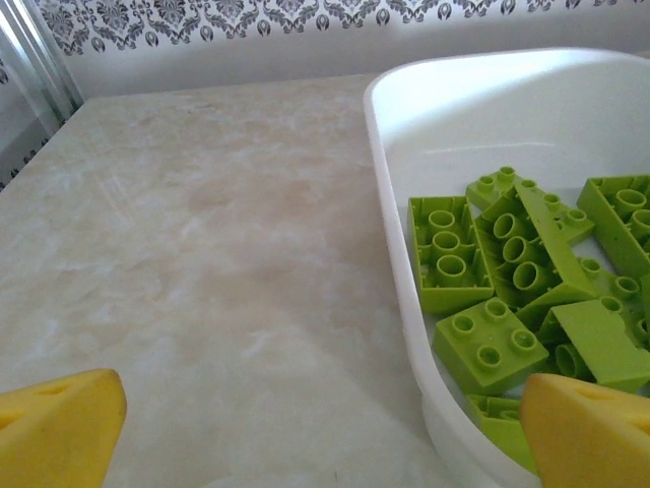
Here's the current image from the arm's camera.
Gripper needs to face the white tub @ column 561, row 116. What's the shift across and up/down (inches)?

right: 5.8 / up: 1.5

Which way to the lime green lego @ column 485, row 348 from the tool tip, left or right?

right

In the approach direction, what's the distance between the fingertips and the lime green lego @ column 485, row 348 (inches)?

2.1

